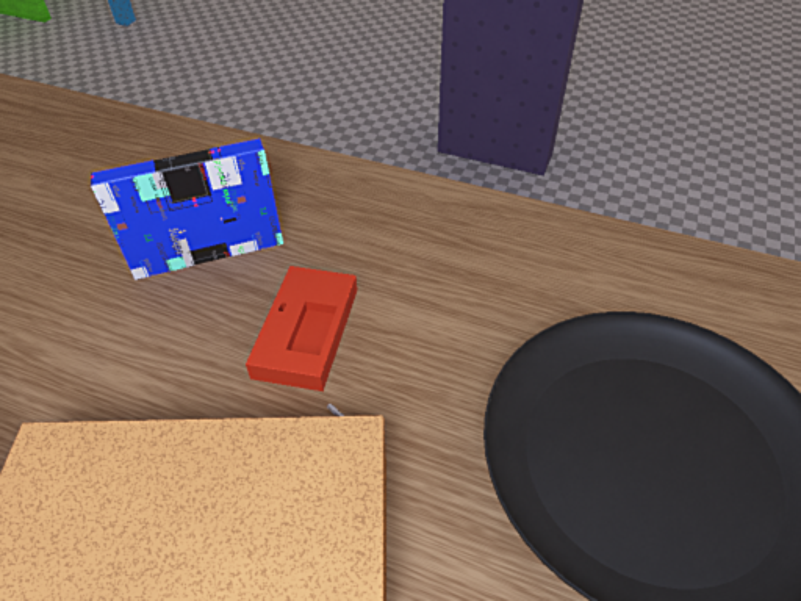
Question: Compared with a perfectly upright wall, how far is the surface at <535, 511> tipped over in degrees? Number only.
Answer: 73

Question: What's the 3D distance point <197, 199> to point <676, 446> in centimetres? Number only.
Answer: 37.3

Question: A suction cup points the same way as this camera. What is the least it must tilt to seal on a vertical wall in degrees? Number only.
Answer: 48

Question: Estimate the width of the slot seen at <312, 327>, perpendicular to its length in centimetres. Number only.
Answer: 2.5

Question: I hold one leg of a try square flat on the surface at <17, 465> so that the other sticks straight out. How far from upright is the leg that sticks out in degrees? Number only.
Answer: 0

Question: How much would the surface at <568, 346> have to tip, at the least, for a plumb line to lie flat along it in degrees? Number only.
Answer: 66

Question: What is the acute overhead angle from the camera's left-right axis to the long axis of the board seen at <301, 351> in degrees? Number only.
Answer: 78

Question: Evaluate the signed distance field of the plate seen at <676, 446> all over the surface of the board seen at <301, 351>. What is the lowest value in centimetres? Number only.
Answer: 11.1

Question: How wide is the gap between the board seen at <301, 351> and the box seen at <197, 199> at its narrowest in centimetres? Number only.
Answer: 4.5

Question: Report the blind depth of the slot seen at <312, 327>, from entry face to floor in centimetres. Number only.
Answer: 0.9

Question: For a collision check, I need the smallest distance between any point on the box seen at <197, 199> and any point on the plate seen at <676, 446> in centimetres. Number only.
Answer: 21.9

